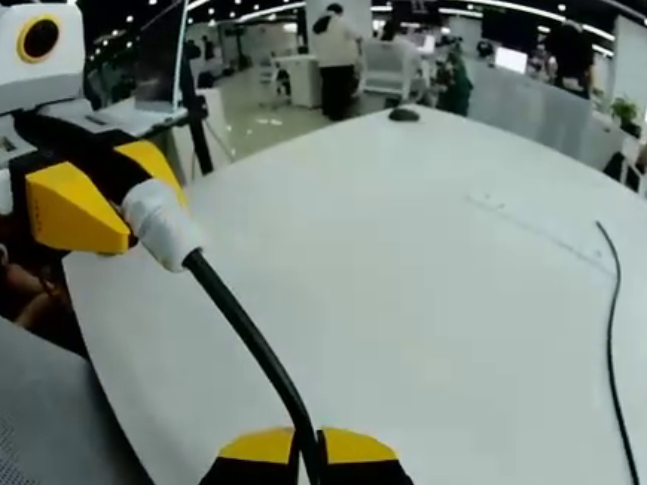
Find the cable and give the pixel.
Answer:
(253, 336)

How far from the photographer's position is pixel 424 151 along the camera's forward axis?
2.262 ft

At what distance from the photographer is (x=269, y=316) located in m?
0.316

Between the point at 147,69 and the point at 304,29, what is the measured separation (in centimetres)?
522.1

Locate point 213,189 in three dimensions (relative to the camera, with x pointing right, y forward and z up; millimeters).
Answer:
(-203, 560, 102)

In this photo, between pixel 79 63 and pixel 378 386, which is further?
pixel 378 386

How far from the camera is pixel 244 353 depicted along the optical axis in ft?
0.910

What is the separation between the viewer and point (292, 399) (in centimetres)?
9.8

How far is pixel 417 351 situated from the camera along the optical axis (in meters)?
0.274

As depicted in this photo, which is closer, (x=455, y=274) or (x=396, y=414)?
(x=396, y=414)

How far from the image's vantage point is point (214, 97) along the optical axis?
5.885 feet

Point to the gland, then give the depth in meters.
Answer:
(152, 220), 0.089 meters

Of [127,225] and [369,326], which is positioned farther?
[369,326]

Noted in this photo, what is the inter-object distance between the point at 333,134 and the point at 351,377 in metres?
0.666

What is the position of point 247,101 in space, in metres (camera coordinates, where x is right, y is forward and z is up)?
(-1.110, 4.409, 2.185)

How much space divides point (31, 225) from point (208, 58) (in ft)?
19.798

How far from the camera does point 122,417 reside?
8.38 inches

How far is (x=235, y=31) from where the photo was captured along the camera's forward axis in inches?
182.62

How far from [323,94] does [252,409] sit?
12.581 ft
